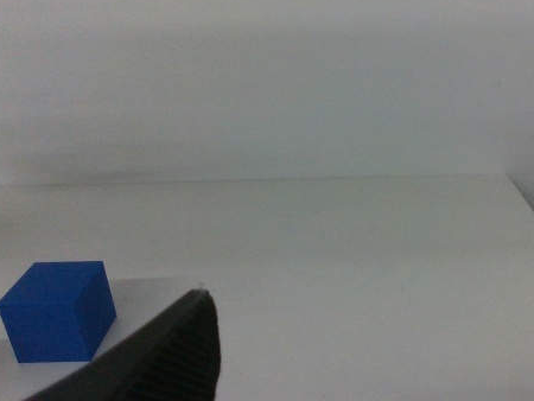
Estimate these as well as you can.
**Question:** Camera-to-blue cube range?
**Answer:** approx. 35.2 centimetres

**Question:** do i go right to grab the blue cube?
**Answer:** no

